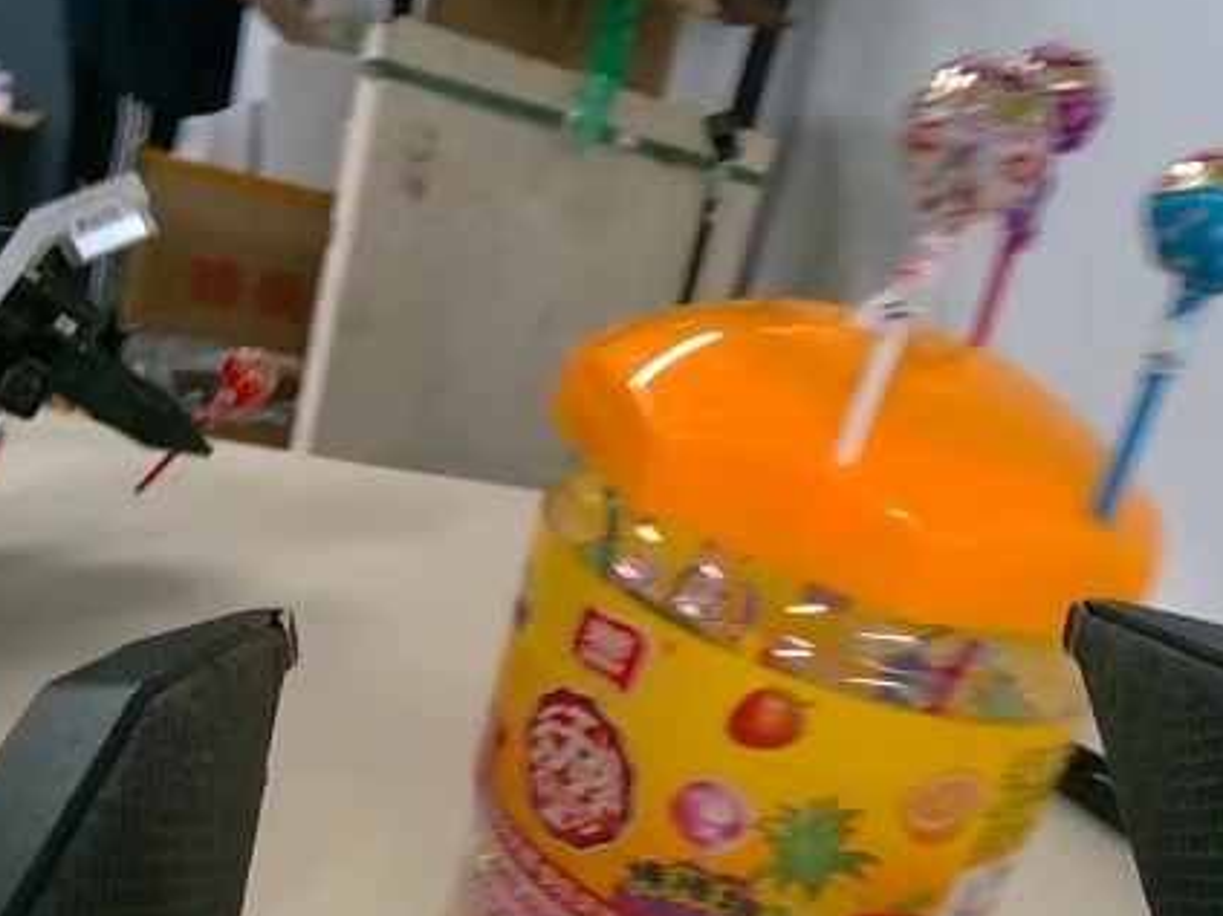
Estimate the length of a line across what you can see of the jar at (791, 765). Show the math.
Real size ~ 13.0 cm
Edges: (493, 702), (1038, 818)
Size in pixels = sqrt((1038 - 493)**2 + (818 - 702)**2) = 557 px
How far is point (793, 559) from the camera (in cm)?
22.0
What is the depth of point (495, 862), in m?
0.289
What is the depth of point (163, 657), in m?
0.082
